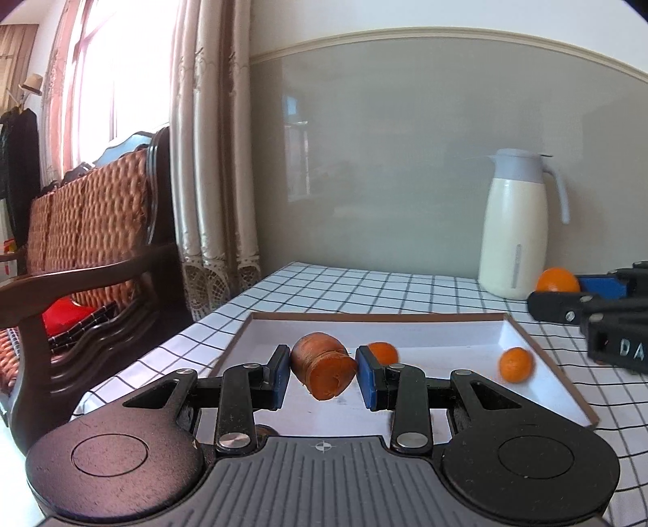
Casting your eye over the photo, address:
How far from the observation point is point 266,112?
65.9 cm

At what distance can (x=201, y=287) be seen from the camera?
688 millimetres

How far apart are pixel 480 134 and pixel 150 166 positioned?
2.625ft

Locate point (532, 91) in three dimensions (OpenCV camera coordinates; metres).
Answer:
(0.438, -0.395, 0.429)

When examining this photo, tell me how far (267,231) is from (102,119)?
3.888ft

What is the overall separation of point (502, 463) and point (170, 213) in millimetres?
816

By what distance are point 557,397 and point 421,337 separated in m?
0.18

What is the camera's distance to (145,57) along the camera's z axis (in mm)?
853

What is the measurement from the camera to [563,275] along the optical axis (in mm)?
147

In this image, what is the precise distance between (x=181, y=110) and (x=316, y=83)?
32.1 cm

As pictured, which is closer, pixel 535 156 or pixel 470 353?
pixel 470 353

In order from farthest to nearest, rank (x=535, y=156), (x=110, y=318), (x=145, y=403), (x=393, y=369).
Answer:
(x=110, y=318), (x=535, y=156), (x=393, y=369), (x=145, y=403)

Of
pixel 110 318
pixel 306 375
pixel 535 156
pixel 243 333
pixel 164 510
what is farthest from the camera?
pixel 110 318

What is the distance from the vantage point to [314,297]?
0.53 metres

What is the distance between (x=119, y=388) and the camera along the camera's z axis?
0.27 metres

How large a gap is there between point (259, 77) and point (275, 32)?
14.3 centimetres

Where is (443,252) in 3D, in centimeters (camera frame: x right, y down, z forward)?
(25.4, -5.9, 61.1)

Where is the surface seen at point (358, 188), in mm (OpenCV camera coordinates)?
(76, -200, 641)

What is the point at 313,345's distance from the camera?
14.1 cm

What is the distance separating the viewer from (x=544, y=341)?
1.112ft

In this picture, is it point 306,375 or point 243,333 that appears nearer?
point 306,375

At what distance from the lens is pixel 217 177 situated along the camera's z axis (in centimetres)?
62.2

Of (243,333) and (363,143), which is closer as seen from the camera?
(243,333)
